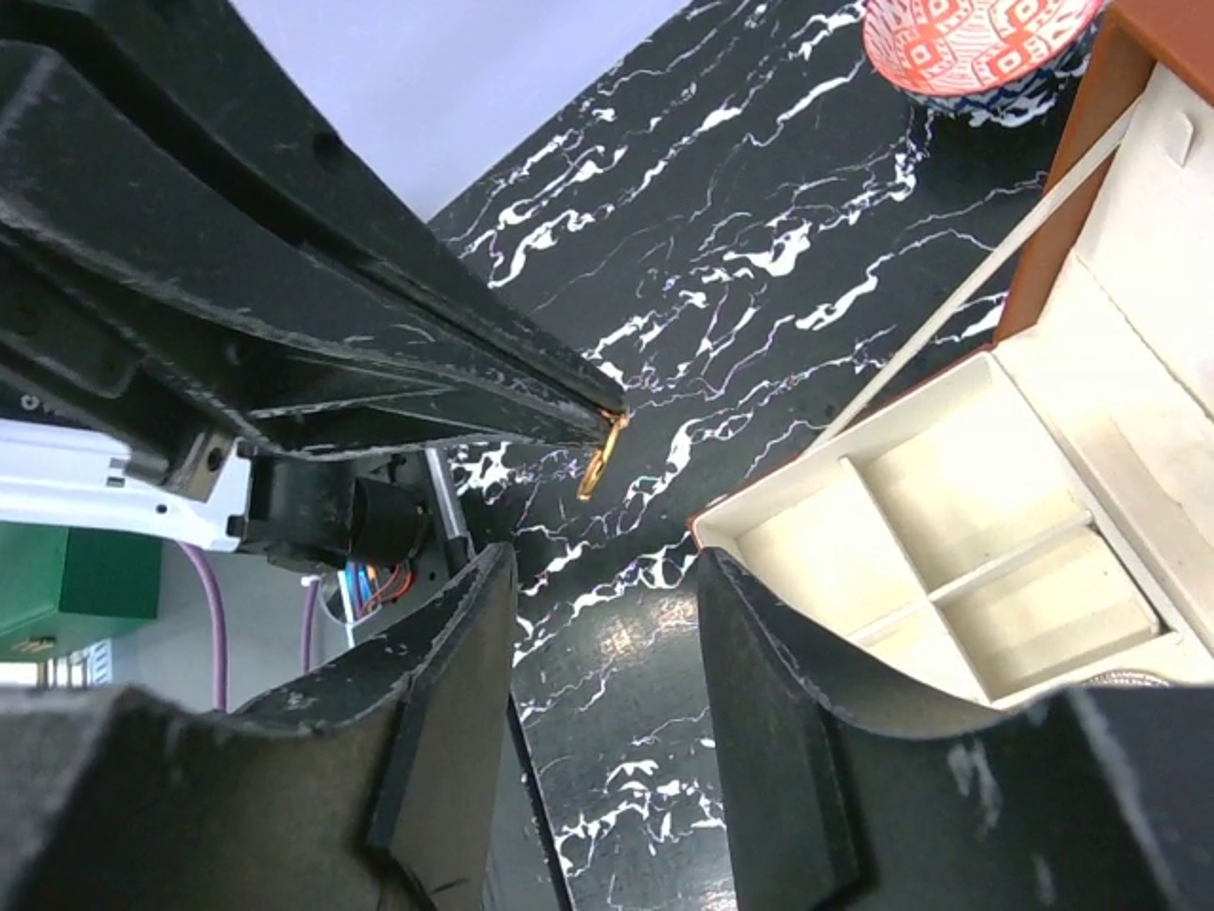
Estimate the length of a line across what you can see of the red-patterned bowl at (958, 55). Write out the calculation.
Real span ~ 9.7 cm
Edges: (869, 56), (1068, 56)
Span in the image = 1068 - 869 = 199 px
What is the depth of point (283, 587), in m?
0.637
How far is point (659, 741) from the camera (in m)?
0.437
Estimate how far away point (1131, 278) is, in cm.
25.8
